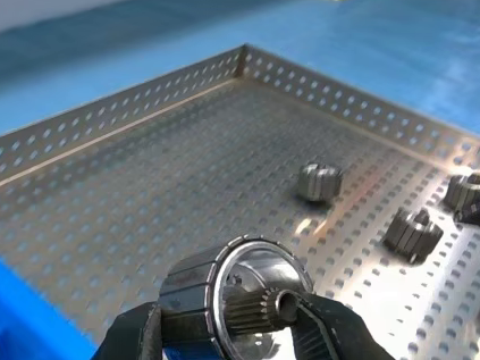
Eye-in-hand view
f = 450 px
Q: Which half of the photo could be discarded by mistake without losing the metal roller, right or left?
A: left
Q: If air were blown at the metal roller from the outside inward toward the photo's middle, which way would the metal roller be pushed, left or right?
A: left
